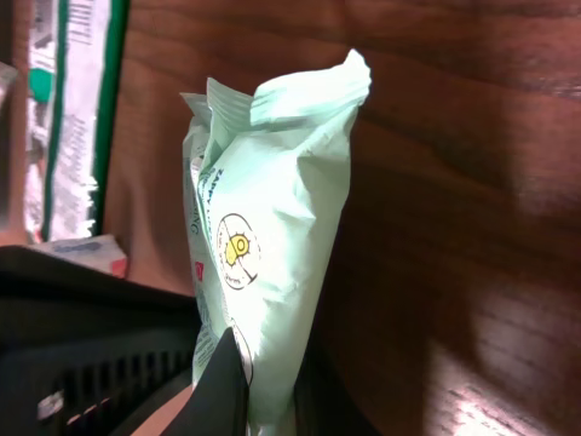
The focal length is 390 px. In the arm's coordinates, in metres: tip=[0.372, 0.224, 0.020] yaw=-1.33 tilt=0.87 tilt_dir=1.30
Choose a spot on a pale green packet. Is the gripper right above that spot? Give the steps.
Pale green packet: at (295, 191)
Where the gripper would land: (339, 331)
Offset right in the picture ≈ 0.018 m (measured in the arm's xy plane; from this camera angle, the point appears left of the landing spot)
Offset up in the picture ≈ 0.040 m
Picture right, in the arm's axes = (cos(yaw), sin(yaw)) = (cos(-1.33), sin(-1.33)) = (0.238, -0.971)
Picture up, in the arm's axes = (-sin(yaw), cos(yaw)) = (0.971, 0.238)
Move = offset right × picture right + offset up × picture up = 0.018 × (0.238, -0.971) + 0.040 × (0.971, 0.238) = (0.043, -0.008) m
Target = tip + move = (0.372, 0.224) + (0.043, -0.008) = (0.415, 0.216) m
Length of the move = √(0.043² + (-0.008)²) = 0.044 m
Lined up (within 0.02 m)? 0.044 ≥ 0.02, so no
